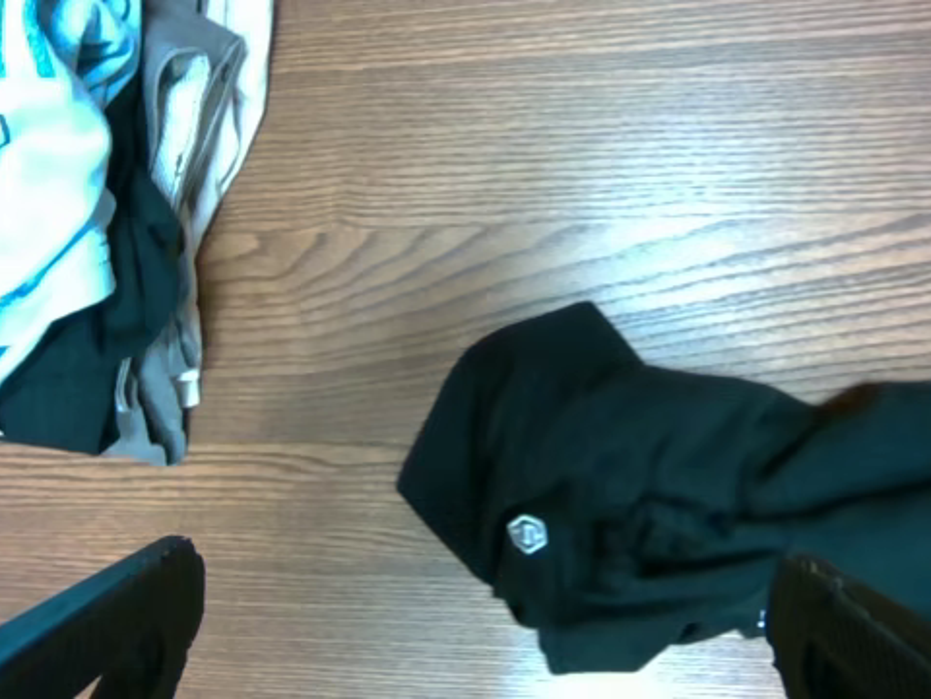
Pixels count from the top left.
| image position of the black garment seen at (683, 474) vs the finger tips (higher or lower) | higher |
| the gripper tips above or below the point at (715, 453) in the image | below |
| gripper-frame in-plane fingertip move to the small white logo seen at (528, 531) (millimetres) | right: 21, down: 162 |
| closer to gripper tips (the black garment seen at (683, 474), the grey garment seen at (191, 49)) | black garment |
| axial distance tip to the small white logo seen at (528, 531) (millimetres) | 189 |
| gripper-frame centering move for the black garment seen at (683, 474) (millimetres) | right: 101, down: 130 |
